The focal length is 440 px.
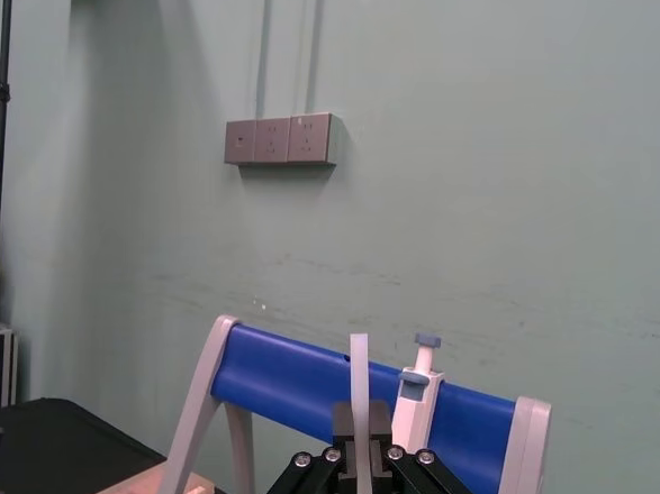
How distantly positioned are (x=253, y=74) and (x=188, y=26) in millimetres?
275

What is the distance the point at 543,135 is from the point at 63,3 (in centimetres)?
152.6

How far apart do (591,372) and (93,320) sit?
1241 mm

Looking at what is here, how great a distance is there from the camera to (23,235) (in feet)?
5.065

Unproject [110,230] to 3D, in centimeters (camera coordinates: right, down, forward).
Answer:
(-61.0, -4.5, 123.1)

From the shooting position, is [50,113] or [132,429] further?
[50,113]

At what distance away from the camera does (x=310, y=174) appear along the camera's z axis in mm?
847

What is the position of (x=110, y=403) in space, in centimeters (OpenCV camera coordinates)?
(-60.7, 43.5, 121.1)

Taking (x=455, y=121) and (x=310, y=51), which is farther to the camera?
(x=310, y=51)

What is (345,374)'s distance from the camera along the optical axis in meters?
0.350

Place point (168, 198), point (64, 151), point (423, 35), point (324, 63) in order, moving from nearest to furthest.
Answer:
1. point (423, 35)
2. point (324, 63)
3. point (168, 198)
4. point (64, 151)

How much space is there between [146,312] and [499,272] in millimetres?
873

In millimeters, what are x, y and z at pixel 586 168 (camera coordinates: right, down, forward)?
(344, -105, 591)

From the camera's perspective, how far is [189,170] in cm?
104.7

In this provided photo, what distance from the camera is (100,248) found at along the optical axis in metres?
1.259

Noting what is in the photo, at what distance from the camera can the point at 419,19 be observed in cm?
73.5

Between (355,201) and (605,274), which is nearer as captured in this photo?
(605,274)

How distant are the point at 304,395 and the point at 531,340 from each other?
0.399m

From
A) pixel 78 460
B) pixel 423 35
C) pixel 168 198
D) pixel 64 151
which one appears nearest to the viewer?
pixel 78 460

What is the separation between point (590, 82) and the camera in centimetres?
59.2

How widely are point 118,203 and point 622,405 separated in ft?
3.944

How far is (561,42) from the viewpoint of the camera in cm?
61.4

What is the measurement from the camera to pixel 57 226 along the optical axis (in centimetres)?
140.4
